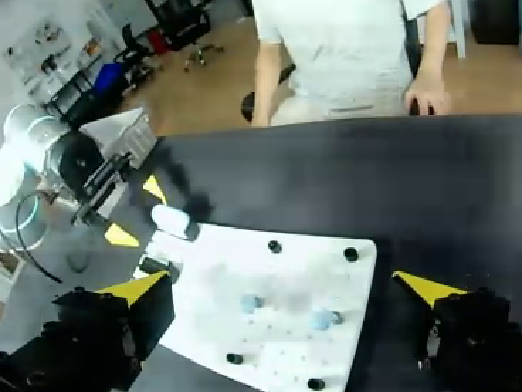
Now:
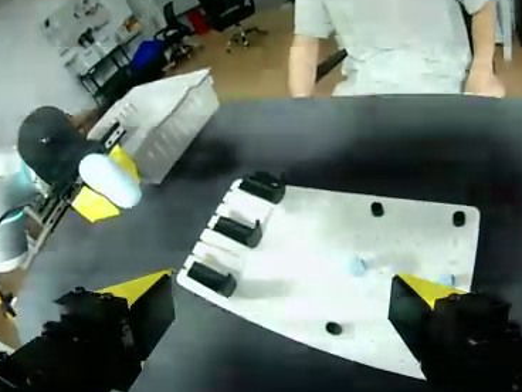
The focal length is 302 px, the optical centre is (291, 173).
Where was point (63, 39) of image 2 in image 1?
[26, 66]
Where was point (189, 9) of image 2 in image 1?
[147, 29]
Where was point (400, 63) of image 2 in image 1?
[339, 79]
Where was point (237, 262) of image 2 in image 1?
hidden
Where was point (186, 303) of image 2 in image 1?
hidden
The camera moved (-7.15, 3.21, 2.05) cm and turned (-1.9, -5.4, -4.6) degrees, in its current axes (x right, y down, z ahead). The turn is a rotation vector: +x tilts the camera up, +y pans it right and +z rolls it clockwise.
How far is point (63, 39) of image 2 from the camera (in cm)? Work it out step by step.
In image 1: (26, 66)
Lens distortion: too large to triangulate
Estimated depth ≈ 297.8 cm
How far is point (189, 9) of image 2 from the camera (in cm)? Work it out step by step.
In image 1: (147, 29)
Lens distortion: too large to triangulate
Estimated depth ≈ 408.4 cm
